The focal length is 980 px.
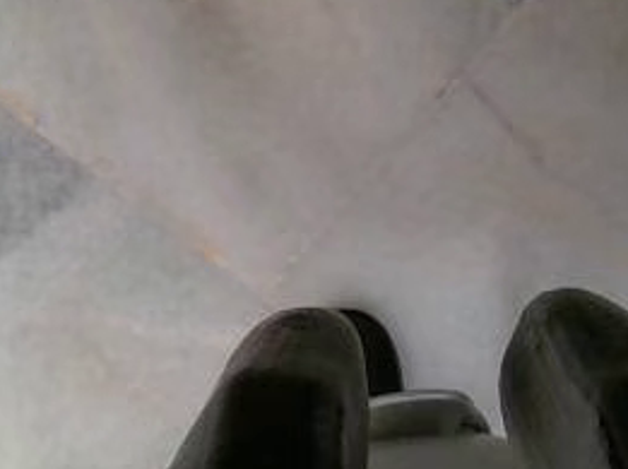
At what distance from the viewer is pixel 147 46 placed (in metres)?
0.657

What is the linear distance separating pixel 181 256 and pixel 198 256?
0.011 metres

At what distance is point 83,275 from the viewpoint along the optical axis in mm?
650

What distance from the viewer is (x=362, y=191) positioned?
64.6cm

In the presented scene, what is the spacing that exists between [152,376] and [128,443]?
4.7 cm

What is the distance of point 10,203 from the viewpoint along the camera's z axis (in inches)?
25.74

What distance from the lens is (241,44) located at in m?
0.655

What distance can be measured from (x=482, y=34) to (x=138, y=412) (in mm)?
336

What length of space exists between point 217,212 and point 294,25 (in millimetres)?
134

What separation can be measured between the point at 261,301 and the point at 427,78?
0.184 metres

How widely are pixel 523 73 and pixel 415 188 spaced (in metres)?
0.105

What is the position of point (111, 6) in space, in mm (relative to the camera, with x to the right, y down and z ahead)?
(-132, -150, 659)

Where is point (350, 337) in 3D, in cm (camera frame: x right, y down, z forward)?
(0.4, 1.0, 9.4)

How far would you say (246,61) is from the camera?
2.146ft

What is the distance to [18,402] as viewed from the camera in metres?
0.647

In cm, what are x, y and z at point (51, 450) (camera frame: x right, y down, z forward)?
(-17.1, 14.2, 64.5)

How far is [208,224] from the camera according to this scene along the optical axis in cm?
64.8

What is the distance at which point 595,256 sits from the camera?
2.088 feet
